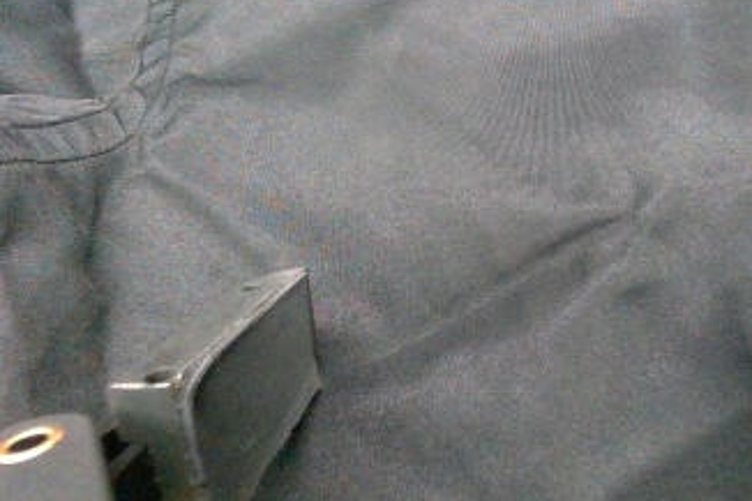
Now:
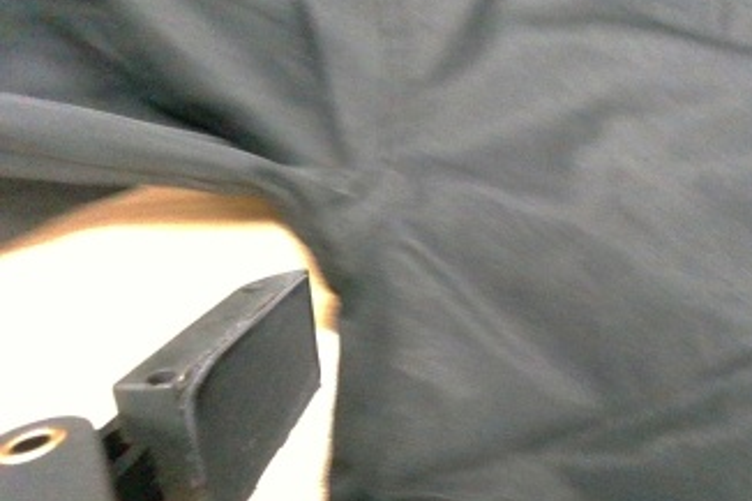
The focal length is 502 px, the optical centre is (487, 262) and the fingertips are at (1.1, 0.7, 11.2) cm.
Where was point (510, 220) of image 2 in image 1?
[278, 131]
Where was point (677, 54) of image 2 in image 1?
out of view
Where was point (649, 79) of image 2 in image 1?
out of view
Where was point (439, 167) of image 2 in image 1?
[195, 85]
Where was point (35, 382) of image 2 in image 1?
out of view
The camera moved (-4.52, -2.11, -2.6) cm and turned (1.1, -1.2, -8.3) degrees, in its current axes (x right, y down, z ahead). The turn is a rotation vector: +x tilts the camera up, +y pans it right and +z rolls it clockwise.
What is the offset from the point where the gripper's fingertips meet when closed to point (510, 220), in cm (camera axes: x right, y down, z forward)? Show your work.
In image 1: (278, 131)
Lens distortion: small
With the camera's turn undone = (278, 131) rotated by (-1.1, 1.2, 8.3) degrees = (311, 115)
Shift in x = 311 − 510 = -199 px
Pixels from centre = 311 − 487 = -176 px
Depth = (focal length × move right − pixels from centre × move ahead) / shift = (502 × (-4.52) − (-176) × (-2.6)) / (-199) = (-2269.04 − 457.6) / (-199) = -2726.64 / (-199) = 13.7 cm
Right of the camera = (x − centre x) × depth / focal length = (510 − 487) × 13.7 / 502 = 0.6 cm
Down from the camera = (y − centre y) × depth / focal length = (220 − 262) × 13.7 / 502 = -1.1 cm
From the fingertips = (right, down, depth) − fingertips = (0.6, -1.1, 13.7) − (1.1, 0.7, 11.2) = (-0.5, -1.8, 2.5) cm
Is that point where the fingertips would close? no
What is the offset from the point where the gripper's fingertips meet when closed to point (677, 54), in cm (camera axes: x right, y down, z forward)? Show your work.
In image 1: out of view, so can't triangulate
Depth by eye ≈ 17.3 cm
Right of the camera = (x − centre x) × depth / focal length = (677 − 487) × 17.3 / 502 = 6.5 cm
Down from the camera = (y − centre y) × depth / focal length = (54 − 262) × 17.3 / 502 = -7.2 cm
From the fingertips = (right, down, depth) − fingertips = (6.5, -7.2, 17.3) − (1.1, 0.7, 11.2) = (5.4, -7.9, 6.1) cm
Is that point where the fingertips would close? no
